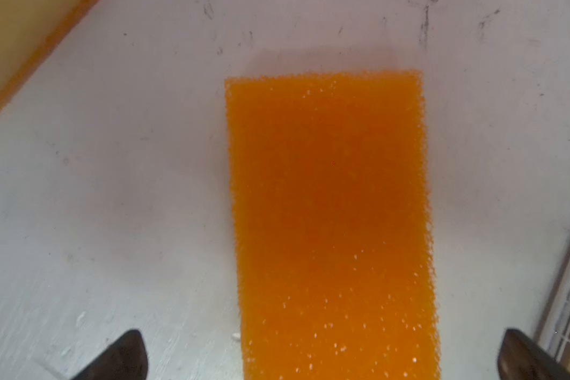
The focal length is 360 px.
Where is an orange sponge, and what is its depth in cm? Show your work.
Pixel: (332, 243)
Edge pixels: (237, 261), (431, 248)
Apparent size = √((431 - 237)² + (261 - 248)²) = 194 px
Actual size ≈ 6.8 cm
Depth = focal length · actual size / apparent size = 360 · 6.8 / 194 = 12.6 cm
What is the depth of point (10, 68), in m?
0.118
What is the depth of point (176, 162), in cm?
13.5
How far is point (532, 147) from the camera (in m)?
0.154
